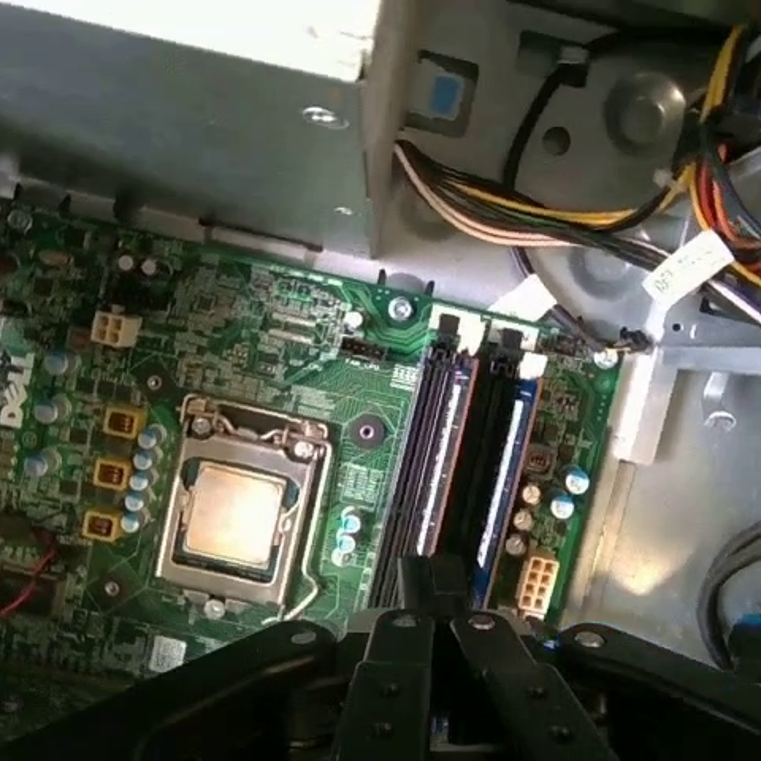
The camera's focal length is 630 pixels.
**Question:** With axes x right, y down, z forward, give the vector in mm that goes from the camera to the processor socket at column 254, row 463.
**Answer:** (-42, 26, 212)

